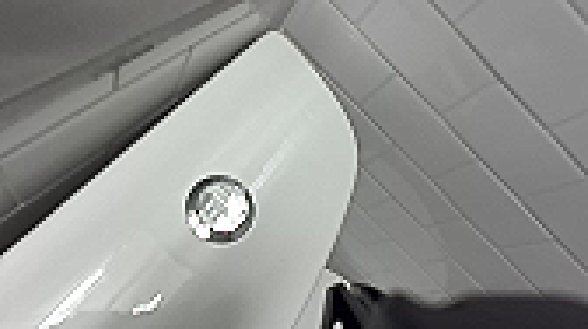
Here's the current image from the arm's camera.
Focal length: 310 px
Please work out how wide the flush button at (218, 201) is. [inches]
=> That'd be about 2.3 in.
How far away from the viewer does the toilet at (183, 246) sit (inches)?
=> The depth is 10.0 in.
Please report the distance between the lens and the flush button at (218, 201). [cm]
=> Looks like 28.1 cm.
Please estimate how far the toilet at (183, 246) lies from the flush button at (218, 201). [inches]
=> Looks like 1.9 in.
